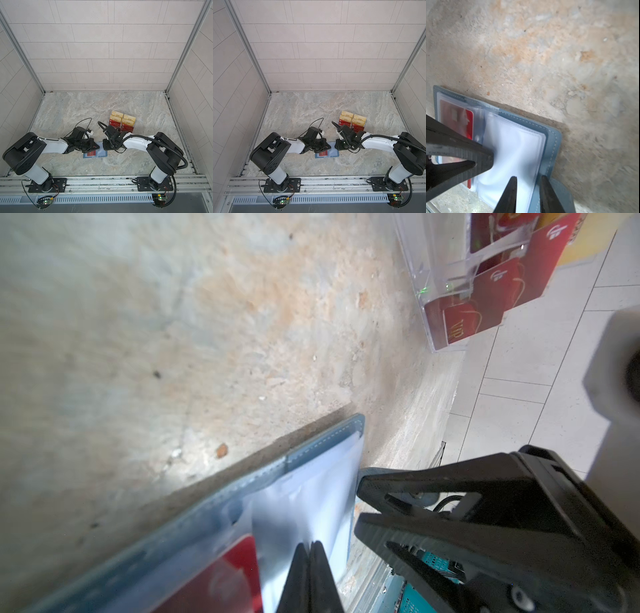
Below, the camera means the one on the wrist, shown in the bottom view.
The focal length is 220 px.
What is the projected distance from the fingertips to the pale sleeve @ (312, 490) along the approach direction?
15 mm
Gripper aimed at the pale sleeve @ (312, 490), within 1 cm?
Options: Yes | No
No
